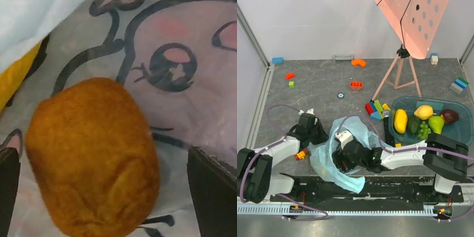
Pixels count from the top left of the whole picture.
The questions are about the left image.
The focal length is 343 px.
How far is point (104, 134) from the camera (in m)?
0.146
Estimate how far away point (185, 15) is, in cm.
15.9
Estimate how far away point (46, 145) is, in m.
0.153
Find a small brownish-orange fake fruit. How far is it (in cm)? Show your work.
Pixel: (93, 157)
Opposite edges: (37, 182), (153, 141)
Size in the image = √((153 − 37)² + (182 − 141)²) = 123 px
Actual size ≈ 5.6 cm
Depth = focal length × actual size ÷ size in the image = 343 × 5.6 ÷ 123 = 15.6 cm
